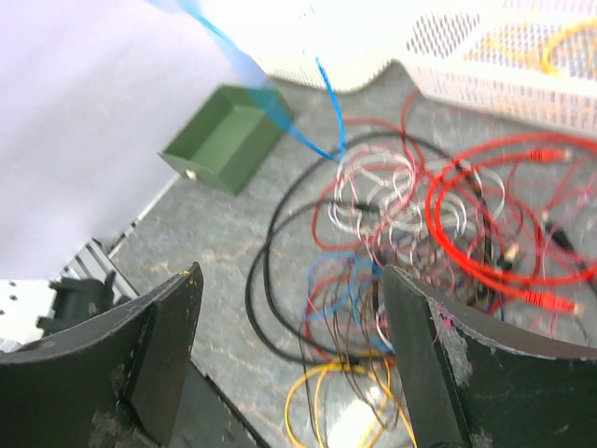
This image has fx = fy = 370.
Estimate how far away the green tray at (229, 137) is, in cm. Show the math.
Real size ≈ 21.9 cm
Edge pixels: (196, 177), (271, 90)
Size in pixels = sqrt((271 - 196)^2 + (177 - 90)^2) = 115 px
Depth = focal length * real size / size in pixels = 370 * 21.9 / 115 = 70.5 cm
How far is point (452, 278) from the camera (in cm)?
39.0
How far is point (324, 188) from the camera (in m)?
0.548
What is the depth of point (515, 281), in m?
0.356
